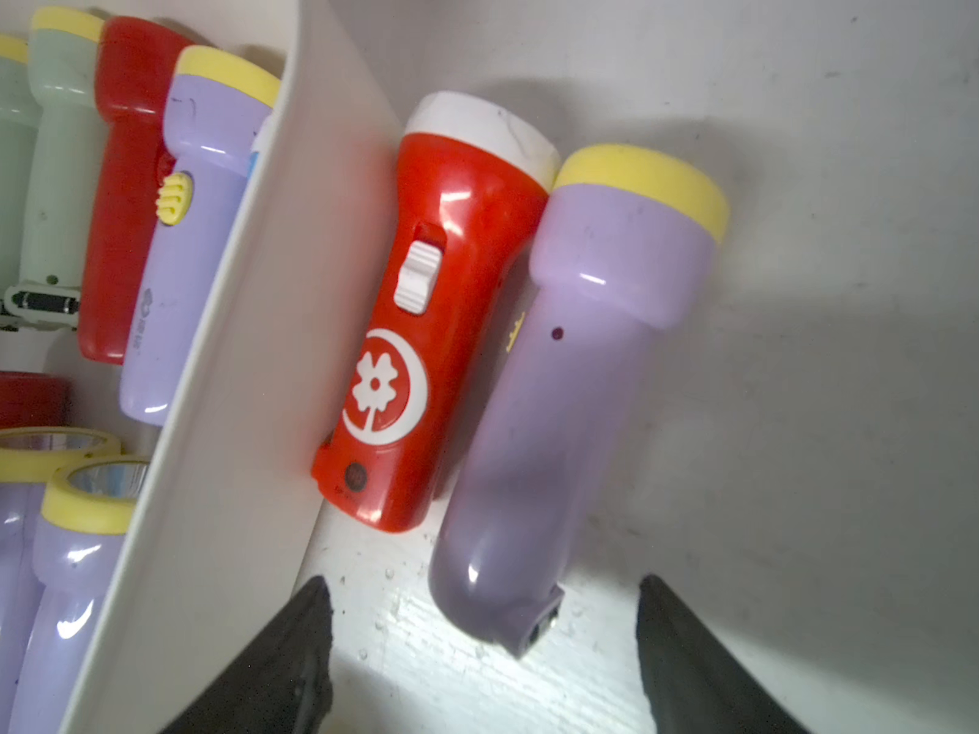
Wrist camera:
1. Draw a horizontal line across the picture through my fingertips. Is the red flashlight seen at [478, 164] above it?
Yes.
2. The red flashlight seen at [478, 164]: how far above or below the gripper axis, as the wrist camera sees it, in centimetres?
8.3 cm up.
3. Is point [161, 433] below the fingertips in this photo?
No.
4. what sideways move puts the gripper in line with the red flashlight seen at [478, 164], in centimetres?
0.3 cm left.
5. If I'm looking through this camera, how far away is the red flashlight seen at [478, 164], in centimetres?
10.5 cm.
